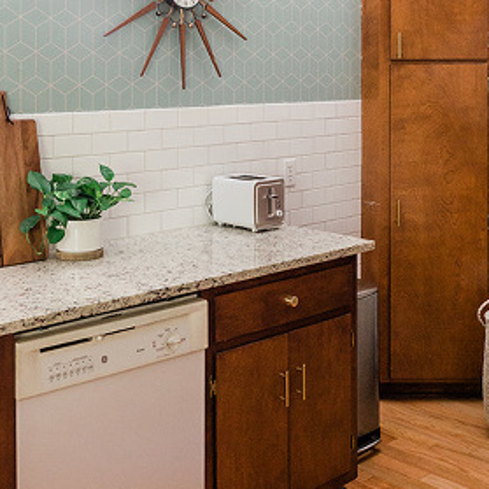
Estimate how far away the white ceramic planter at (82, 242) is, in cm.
270.9
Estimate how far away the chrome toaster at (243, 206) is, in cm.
319.9
